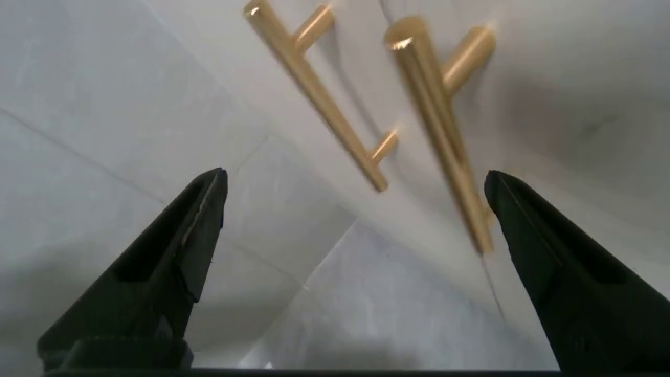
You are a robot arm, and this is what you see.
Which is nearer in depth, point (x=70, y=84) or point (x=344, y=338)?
Point (x=70, y=84)
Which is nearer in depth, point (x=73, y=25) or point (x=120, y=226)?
Point (x=73, y=25)
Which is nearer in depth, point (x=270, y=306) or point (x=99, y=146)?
Point (x=99, y=146)
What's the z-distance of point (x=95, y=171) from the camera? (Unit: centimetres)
Roughly 48.9 cm
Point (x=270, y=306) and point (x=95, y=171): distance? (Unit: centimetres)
Roughly 51.3 cm
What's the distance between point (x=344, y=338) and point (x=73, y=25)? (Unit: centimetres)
Roughly 75.1 cm
